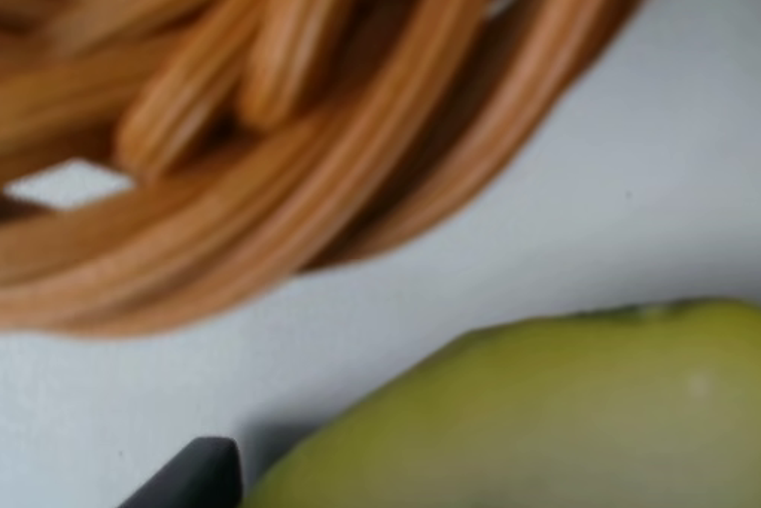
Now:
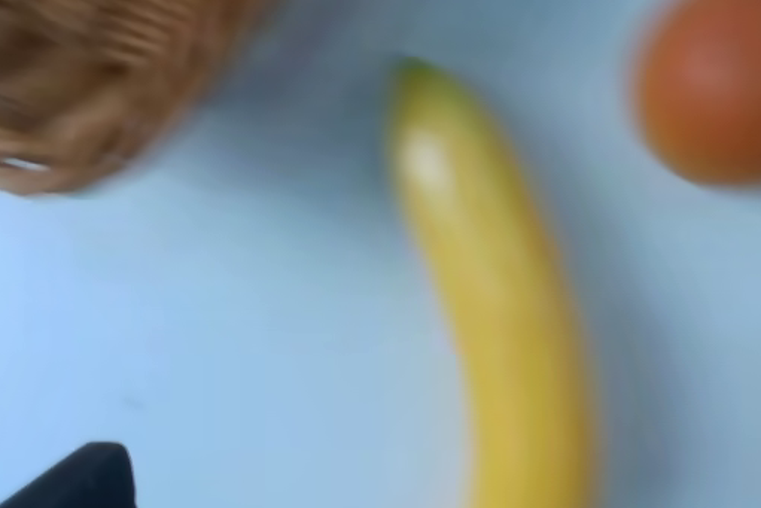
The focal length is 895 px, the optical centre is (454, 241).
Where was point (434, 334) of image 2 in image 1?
out of view
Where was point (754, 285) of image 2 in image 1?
out of view
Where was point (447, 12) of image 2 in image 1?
out of view
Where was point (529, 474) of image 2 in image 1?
out of view
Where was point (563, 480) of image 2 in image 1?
out of view
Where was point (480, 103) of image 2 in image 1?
out of view
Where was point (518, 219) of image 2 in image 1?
out of view
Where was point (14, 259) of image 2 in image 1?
[82, 344]
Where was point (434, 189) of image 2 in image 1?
out of view
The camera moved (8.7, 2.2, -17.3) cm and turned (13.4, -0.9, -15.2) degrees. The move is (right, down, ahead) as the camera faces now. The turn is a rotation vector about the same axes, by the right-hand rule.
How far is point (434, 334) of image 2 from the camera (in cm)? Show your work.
In image 1: out of view, so can't triangulate
Depth by eye ≈ 27.9 cm
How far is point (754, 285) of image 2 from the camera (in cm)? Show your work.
In image 1: out of view, so can't triangulate
Depth by eye ≈ 27.1 cm
